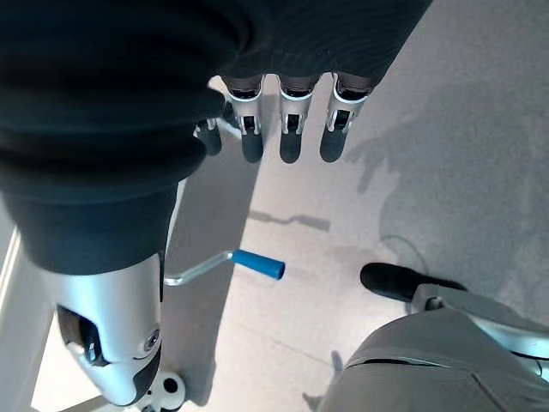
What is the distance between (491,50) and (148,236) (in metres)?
0.736

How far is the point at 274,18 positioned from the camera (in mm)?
66

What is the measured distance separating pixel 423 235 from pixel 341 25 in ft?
1.906

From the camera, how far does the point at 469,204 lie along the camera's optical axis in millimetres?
529

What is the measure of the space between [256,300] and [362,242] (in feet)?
0.939

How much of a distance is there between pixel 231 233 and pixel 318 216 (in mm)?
226

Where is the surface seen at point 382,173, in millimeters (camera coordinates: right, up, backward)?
(259, 99, -585)

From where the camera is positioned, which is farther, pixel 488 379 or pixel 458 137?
pixel 458 137

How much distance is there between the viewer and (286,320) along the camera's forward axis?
642 mm

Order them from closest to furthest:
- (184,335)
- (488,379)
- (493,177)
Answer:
(488,379), (493,177), (184,335)

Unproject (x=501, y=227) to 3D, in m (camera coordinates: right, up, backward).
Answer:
(0.448, -0.015, -0.507)

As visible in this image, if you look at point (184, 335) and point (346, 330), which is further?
point (184, 335)

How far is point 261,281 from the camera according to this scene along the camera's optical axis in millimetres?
665

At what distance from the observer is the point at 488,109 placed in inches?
20.59

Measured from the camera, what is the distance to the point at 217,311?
0.701 m

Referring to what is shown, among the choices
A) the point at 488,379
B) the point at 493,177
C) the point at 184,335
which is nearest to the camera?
the point at 488,379

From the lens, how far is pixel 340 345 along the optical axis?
1.977 feet

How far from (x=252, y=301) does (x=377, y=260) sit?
0.308 m

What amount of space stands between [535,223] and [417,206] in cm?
19.1

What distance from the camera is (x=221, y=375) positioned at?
2.281 feet

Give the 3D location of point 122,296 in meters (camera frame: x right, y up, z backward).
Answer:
(-0.042, -0.023, -0.081)

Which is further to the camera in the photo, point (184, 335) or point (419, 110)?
point (184, 335)

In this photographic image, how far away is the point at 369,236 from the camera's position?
1.948 feet
